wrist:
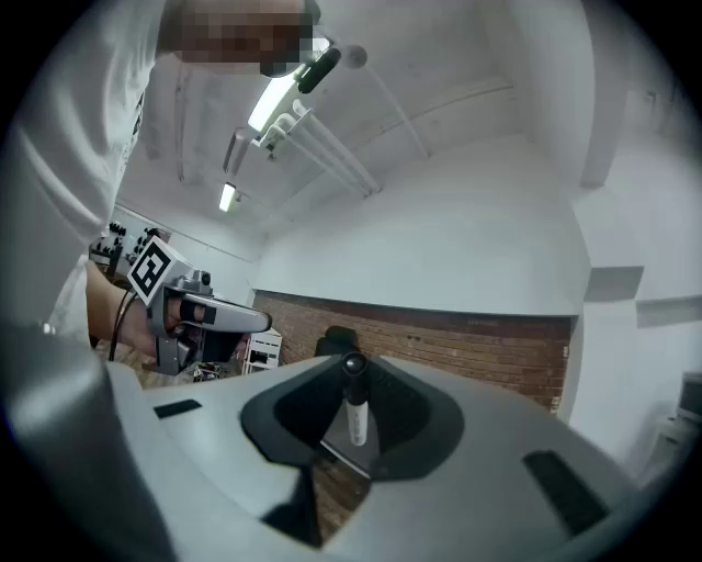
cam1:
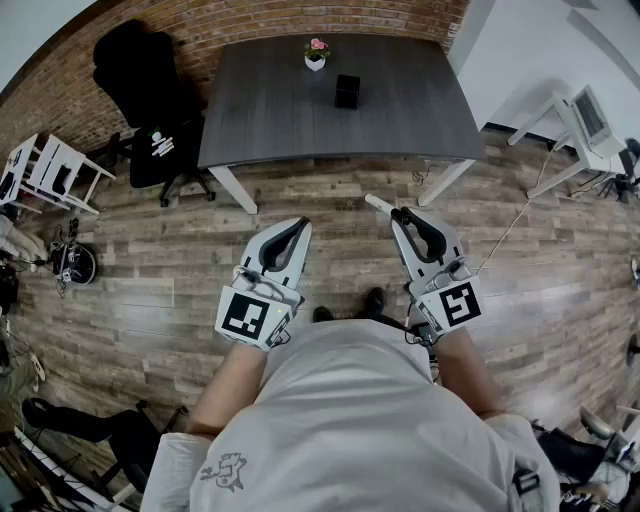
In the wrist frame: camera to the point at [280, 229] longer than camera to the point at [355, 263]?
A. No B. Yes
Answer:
B. Yes
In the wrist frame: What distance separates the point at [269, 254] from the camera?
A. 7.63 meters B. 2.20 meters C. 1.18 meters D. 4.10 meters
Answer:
D. 4.10 meters
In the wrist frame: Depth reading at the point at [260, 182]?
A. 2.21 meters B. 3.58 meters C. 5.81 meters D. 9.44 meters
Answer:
A. 2.21 meters
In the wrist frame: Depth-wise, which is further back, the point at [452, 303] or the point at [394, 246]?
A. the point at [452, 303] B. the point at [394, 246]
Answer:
B. the point at [394, 246]
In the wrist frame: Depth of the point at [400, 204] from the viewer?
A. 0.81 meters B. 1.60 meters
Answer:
B. 1.60 meters
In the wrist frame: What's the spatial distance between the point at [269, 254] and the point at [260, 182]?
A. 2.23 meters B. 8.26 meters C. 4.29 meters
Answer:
A. 2.23 meters
